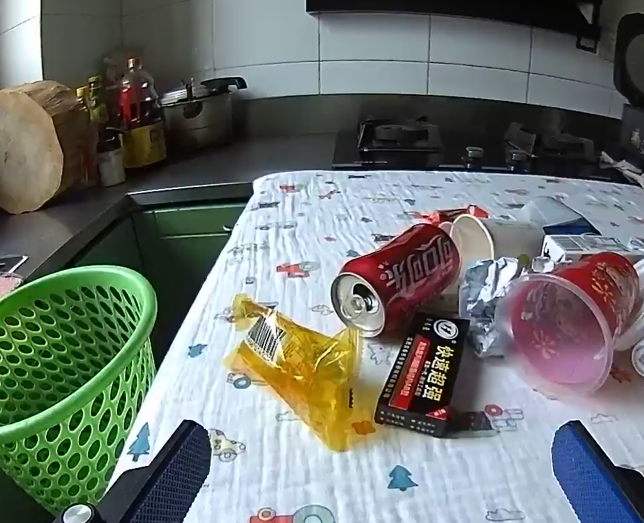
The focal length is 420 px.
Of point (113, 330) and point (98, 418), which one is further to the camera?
point (113, 330)

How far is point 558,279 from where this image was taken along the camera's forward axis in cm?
23.0

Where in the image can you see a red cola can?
(399, 277)

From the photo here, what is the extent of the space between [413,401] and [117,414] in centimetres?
25.1

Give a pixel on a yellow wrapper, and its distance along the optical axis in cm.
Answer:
[303, 367], 23.7 cm

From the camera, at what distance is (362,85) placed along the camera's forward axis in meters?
1.22

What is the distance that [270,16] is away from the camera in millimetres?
1129

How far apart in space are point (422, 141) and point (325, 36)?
0.48 m

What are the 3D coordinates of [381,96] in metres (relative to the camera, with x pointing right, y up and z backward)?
(0.167, 0.505, -1.216)

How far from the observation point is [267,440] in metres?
0.25

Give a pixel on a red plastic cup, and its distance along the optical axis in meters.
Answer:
(574, 312), 0.300 meters

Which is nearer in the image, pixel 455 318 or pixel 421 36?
pixel 455 318

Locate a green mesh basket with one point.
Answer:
(48, 370)

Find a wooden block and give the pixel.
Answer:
[27,147]

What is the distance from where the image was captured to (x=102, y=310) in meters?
0.47

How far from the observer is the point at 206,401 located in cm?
28.1

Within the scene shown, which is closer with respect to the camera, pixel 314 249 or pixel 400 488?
pixel 400 488

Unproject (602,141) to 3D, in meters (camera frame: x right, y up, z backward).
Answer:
(0.934, 0.443, -1.184)

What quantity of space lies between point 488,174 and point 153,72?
42.86 inches

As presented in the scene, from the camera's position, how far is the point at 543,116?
118.6 centimetres

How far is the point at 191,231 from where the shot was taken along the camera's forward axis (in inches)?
34.45

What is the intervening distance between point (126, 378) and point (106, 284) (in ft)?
0.54
